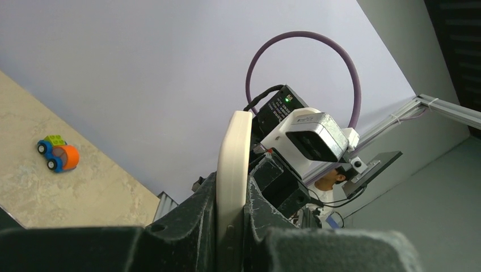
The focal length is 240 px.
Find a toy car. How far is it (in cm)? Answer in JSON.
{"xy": [60, 154], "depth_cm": 59.8}
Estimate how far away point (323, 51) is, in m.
0.759
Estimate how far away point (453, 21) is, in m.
2.003
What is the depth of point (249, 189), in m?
0.112
